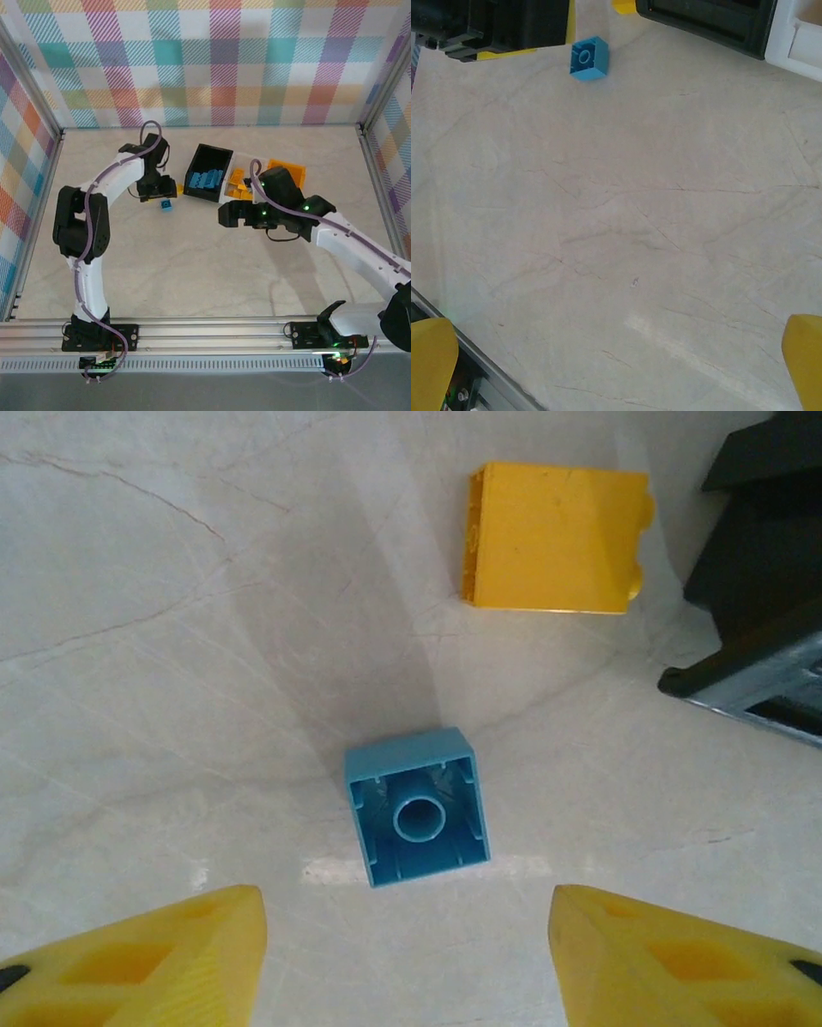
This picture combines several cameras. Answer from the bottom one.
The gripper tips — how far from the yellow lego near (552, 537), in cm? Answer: about 8.7 centimeters
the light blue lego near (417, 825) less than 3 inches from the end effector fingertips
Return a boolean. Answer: true
